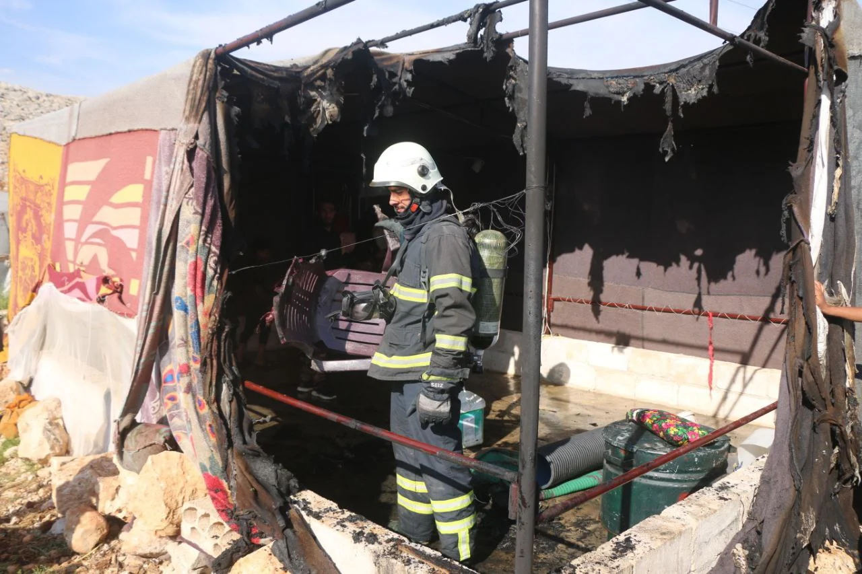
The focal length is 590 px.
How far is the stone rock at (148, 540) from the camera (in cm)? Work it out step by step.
Endpoints: (123, 528), (164, 554)
Real span ≈ 30.8 cm
Span in pixels = sqrt((164 - 123)^2 + (554 - 528)^2) = 49 px
Distance = focal length * real span / span in pixels = 590 * 30.8 / 49 = 370.9 cm
